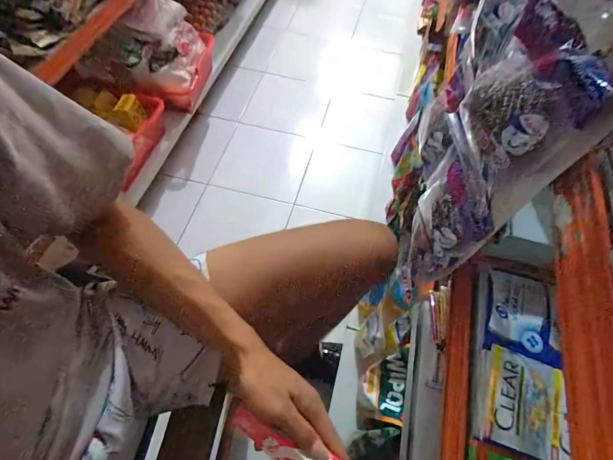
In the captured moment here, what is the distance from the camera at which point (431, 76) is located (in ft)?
3.346

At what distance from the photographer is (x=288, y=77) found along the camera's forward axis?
1.596 metres

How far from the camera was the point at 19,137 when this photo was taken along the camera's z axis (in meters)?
0.262

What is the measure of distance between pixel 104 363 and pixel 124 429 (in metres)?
0.071

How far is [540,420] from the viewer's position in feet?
0.987

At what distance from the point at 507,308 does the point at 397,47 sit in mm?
1679

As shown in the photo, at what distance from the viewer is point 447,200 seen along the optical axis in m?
0.302

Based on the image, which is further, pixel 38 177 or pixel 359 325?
pixel 359 325

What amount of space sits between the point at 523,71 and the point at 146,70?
1120 millimetres

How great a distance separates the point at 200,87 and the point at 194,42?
14.4 cm

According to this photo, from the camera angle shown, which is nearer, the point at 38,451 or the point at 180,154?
the point at 38,451

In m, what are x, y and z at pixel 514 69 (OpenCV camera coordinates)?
(0.128, -0.098, 0.208)

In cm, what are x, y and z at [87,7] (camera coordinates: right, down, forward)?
(-51.4, -52.4, 87.5)

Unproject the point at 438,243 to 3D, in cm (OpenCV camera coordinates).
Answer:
(12.4, 1.3, 31.4)

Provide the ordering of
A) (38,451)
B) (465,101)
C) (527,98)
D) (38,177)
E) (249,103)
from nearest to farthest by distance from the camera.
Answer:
(527,98), (465,101), (38,177), (38,451), (249,103)

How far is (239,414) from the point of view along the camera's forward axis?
13.66 inches

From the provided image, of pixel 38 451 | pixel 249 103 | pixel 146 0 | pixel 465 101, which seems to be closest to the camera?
pixel 465 101

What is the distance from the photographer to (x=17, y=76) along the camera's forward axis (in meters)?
0.275

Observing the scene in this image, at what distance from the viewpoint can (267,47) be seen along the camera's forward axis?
5.316 ft

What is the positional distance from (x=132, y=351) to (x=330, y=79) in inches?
63.43

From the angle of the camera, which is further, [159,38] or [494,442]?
[159,38]

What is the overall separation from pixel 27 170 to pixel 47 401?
8.50 inches

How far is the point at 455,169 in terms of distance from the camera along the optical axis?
30.2 centimetres
